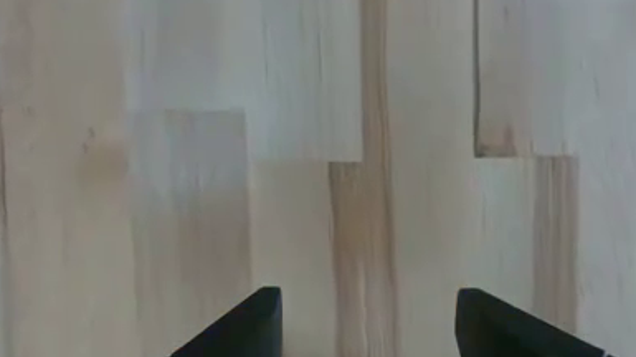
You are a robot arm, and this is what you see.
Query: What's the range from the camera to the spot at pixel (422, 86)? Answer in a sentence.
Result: Its depth is about 20.8 cm.
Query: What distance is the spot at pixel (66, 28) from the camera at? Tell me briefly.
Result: Maybe 19.9 cm.
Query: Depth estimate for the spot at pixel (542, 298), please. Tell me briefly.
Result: Depth: 21.3 cm.
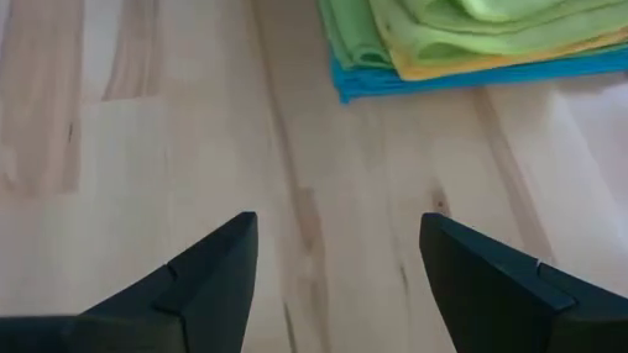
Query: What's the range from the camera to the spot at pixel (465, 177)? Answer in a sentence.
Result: Its depth is about 21.0 cm.
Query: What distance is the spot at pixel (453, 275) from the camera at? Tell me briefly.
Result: Maybe 9.0 cm.
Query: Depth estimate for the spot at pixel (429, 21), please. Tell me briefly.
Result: Depth: 17.8 cm.
